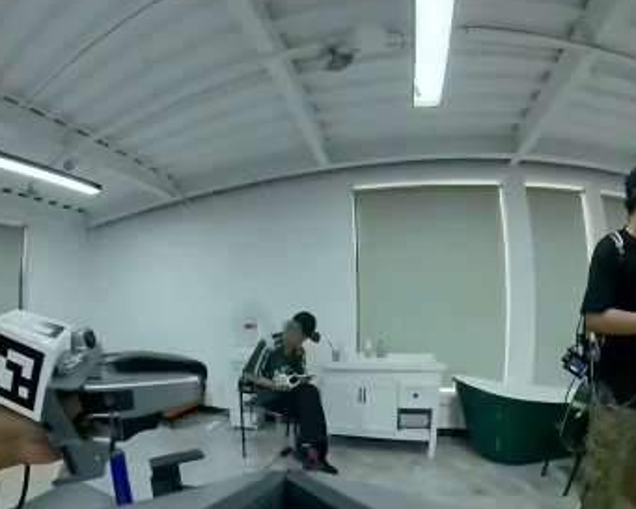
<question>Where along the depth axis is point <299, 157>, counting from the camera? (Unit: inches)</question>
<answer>Around 124.9 in.</answer>
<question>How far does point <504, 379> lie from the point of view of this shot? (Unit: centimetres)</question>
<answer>I'd say 262.1 cm.</answer>
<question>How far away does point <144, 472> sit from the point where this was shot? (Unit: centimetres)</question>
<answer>Estimated at 151.9 cm.</answer>
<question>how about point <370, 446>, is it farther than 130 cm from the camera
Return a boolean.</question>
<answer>true</answer>
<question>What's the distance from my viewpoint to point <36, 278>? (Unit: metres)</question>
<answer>The depth is 3.009 m.</answer>
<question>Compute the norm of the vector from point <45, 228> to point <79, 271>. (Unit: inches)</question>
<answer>They're about 34.4 in apart.</answer>
